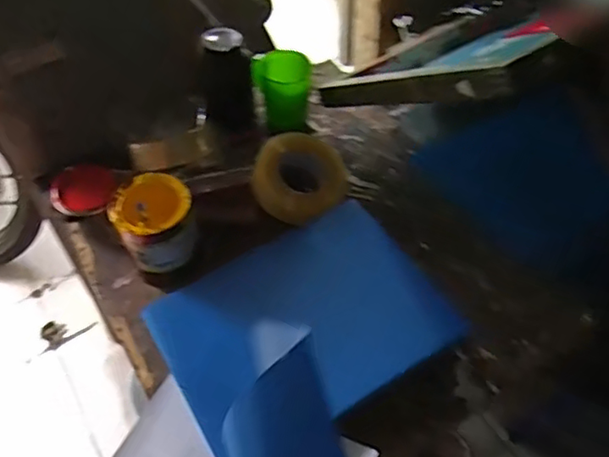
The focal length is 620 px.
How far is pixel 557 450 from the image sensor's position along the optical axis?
1.343 metres

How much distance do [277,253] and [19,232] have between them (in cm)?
109.1

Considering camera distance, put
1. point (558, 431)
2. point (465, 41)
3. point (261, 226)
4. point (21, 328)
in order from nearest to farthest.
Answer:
1. point (261, 226)
2. point (465, 41)
3. point (558, 431)
4. point (21, 328)

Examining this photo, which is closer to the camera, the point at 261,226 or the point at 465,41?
the point at 261,226

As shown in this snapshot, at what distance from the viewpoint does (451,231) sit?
0.972m

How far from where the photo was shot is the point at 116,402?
58.37 inches

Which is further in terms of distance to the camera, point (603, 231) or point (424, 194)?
point (424, 194)

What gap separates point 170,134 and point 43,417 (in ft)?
2.879

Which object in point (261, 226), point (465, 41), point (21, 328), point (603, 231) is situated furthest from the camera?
point (21, 328)

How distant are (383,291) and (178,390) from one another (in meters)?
0.330

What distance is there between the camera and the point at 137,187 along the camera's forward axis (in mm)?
868

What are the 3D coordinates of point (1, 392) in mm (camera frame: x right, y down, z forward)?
(-765, 415, 1534)

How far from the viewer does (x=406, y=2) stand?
1185mm

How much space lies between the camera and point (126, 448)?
0.787 metres

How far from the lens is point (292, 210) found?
0.983 m

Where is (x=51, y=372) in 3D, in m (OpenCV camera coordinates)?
(-0.649, 0.369, 1.562)

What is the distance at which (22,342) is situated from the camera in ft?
5.330

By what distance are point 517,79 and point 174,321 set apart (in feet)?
1.772

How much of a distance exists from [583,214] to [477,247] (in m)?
0.159

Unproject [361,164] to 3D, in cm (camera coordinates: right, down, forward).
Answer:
(10.1, -11.3, 110.1)

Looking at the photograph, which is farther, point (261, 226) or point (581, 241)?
point (261, 226)

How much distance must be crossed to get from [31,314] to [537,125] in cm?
138.9

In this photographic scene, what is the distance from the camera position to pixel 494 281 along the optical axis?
0.917 m
